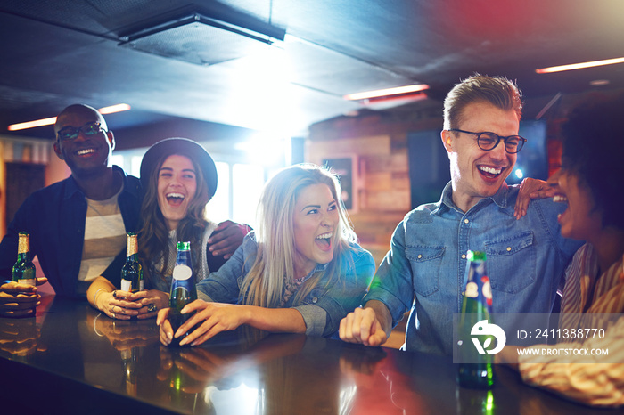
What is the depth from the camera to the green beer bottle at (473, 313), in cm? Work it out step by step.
Edges: (474, 250), (473, 388)
Actual size across the view ≈ 27.2 cm
Apparent size = √((474 - 473)² + (388 - 250)²) = 138 px
Focal length ≈ 470 px
Depth = focal length × actual size / apparent size = 470 × 27.2 / 138 = 92.6 cm
